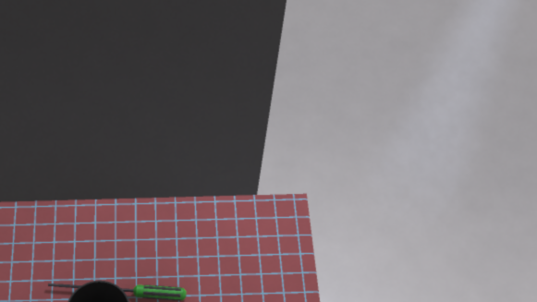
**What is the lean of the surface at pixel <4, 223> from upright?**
90°

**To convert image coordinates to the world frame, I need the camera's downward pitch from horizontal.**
58°

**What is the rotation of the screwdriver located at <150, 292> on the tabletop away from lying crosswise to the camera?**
1°

